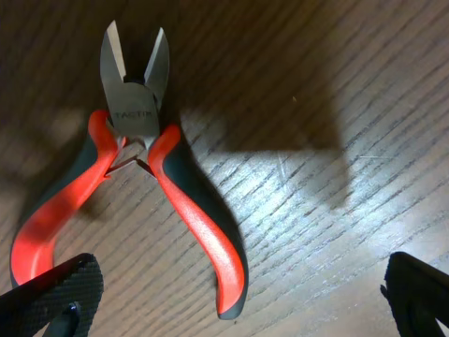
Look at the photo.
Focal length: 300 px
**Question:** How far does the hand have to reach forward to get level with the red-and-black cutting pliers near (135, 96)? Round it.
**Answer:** Approximately 0.01 meters

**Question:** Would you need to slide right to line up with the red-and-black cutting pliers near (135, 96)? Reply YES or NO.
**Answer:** NO

